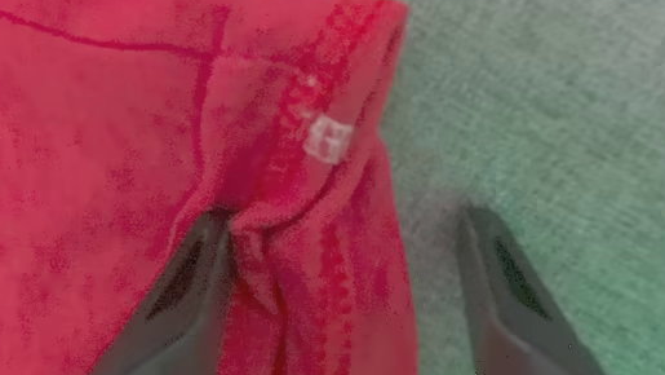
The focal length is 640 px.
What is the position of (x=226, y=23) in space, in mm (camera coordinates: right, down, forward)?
(-16, -25, 96)

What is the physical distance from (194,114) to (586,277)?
65 millimetres

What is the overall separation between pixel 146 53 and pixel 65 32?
14mm

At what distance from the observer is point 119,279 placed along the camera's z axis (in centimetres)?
10.3

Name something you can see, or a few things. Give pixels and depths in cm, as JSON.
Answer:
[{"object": "small white tag", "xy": [324, 139], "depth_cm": 9.1}]

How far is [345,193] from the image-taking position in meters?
0.09

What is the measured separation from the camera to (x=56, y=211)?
103 millimetres

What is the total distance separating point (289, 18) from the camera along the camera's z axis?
0.09 metres

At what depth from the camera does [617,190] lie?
98 mm

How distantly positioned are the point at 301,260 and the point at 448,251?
0.077ft

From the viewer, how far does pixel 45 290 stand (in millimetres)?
104

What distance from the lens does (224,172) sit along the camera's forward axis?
3.88 inches

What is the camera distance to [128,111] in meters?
0.10

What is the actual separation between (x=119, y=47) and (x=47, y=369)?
0.05 m

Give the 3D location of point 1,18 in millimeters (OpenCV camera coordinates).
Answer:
(-54, -27, 100)
